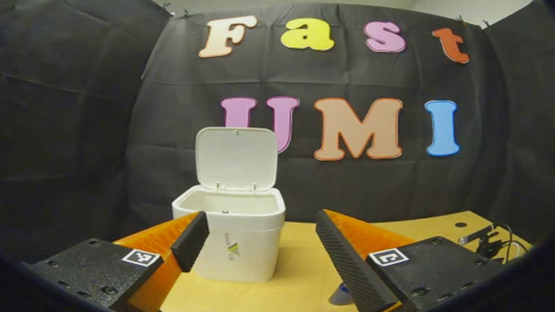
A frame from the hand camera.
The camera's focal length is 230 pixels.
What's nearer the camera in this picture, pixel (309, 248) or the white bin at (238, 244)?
the white bin at (238, 244)
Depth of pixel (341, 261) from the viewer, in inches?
about 3.9 inches
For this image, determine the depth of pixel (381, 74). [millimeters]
about 727 millimeters
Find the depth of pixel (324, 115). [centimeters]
about 78.0 centimeters
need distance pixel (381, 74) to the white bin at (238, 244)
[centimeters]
about 80.4 centimeters
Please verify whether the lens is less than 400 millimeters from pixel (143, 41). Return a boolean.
false
